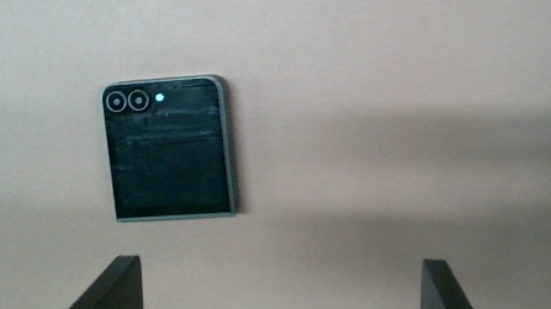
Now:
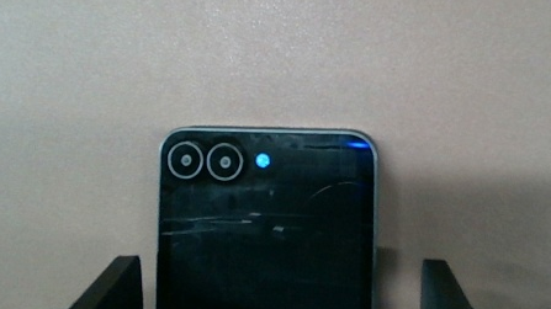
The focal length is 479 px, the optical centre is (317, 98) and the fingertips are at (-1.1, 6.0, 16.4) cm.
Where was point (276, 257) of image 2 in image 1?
[174, 149]
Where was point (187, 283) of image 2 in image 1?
[128, 169]
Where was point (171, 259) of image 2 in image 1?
[116, 157]
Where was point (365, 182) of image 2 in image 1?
[215, 104]
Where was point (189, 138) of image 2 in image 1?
[116, 89]
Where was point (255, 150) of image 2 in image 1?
[154, 92]
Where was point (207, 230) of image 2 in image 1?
[134, 139]
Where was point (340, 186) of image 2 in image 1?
[203, 107]
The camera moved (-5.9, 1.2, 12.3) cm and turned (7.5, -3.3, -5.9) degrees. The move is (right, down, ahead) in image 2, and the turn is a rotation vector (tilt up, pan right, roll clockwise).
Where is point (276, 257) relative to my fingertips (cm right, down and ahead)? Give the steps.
In image 1: (174, 149)
Lens distortion: small
Without the rotation = (174, 149) rotated by (-7.5, 3.3, 5.9) degrees = (193, 198)
Disparity in x = 193 - 276 = -83 px
Pixels from centre = 193 - 317 = -124 px
Depth = (focal length * move right - pixels from centre * move ahead) / disparity = (479 * (-5.9) - (-124) * 12.3) / (-83) = (-2826.1 - (-1525.2)) / (-83) = -1300.9 / (-83) = 15.7 cm
Right of the camera = (x - centre x) * depth / focal length = (276 - 317) * 15.7 / 479 = -1.3 cm
Down from the camera = (y - centre y) * depth / focal length = (257 - 98) * 15.7 / 479 = 5.2 cm
Offset = (right, down, depth) - fingertips = (-1.3, 5.2, 15.7) - (-1.1, 6.0, 16.4) = (-0.2, -0.8, -0.7) cm
Would the fingertips close on that exact spot? yes
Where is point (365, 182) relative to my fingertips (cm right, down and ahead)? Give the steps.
In image 1: (215, 104)
Lens distortion: small
Without the rotation = (215, 104) rotated by (-7.5, 3.3, 5.9) degrees = (239, 158)
Disparity in x = 239 - 365 = -126 px
Pixels from centre = 239 - 317 = -78 px
Depth = (focal length * move right - pixels from centre * move ahead) / disparity = (479 * (-5.9) - (-78) * 12.3) / (-126) = (-2826.1 - (-959.4)) / (-126) = -1866.7 / (-126) = 14.8 cm
Right of the camera = (x - centre x) * depth / focal length = (365 - 317) * 14.8 / 479 = 1.5 cm
Down from the camera = (y - centre y) * depth / focal length = (182 - 98) * 14.8 / 479 = 2.6 cm
Offset = (right, down, depth) - fingertips = (1.5, 2.6, 14.8) - (-1.1, 6.0, 16.4) = (2.6, -3.4, -1.6) cm
Would the fingertips close on that exact spot? no
